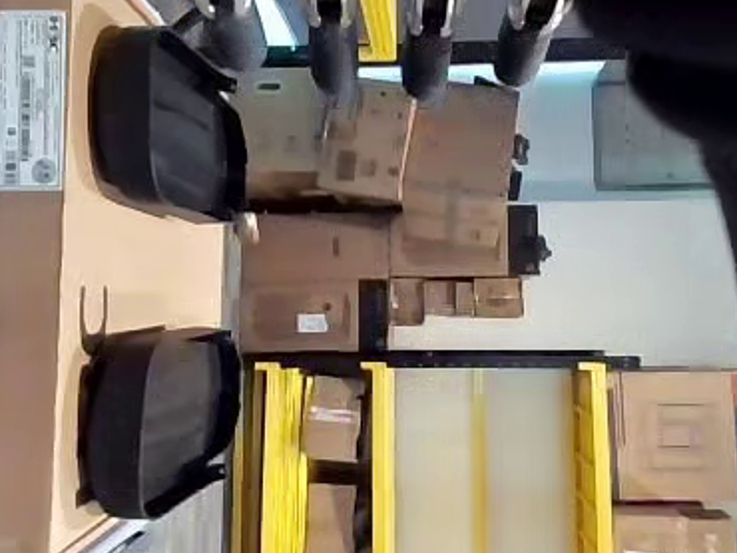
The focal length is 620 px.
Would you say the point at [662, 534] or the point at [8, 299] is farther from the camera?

point at [662, 534]

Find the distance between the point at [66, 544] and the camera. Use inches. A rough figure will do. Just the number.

14

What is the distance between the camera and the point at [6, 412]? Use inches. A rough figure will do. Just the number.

14

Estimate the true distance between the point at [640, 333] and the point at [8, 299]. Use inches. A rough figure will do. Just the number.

88

